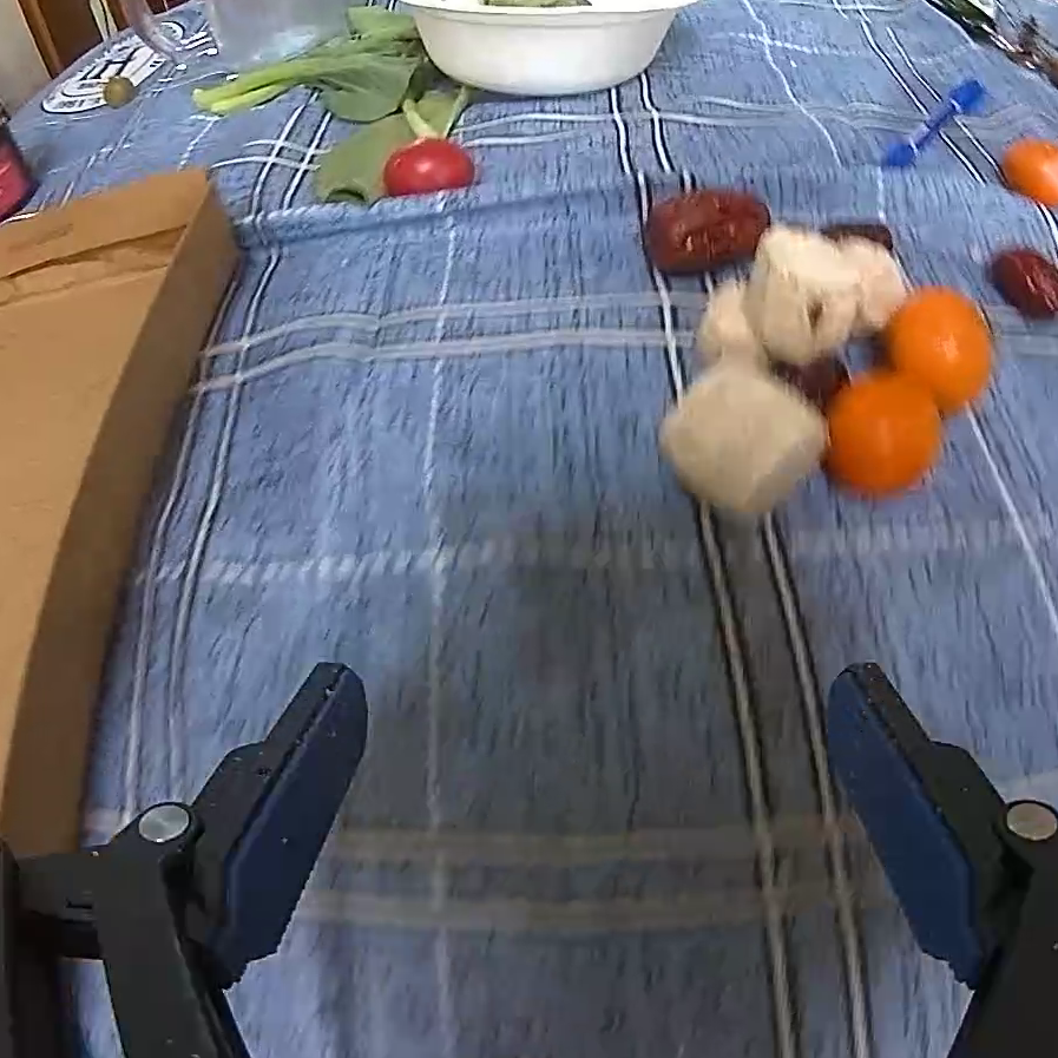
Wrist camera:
(1) Does a 2 centimetres opening suffice to grasp the beige chunk at pixel 742,434 across its width?
Solution: Nope.
(2) How far away does the cardboard tray at pixel 21,424 sit from the point where this was shot? A rough figure will do. Spell it out.
Solution: Twenty-one centimetres.
(3) Depth estimate for the white bowl at pixel 519,51, please. A rough figure will do. Spell it out.
Solution: Twenty-seven centimetres.
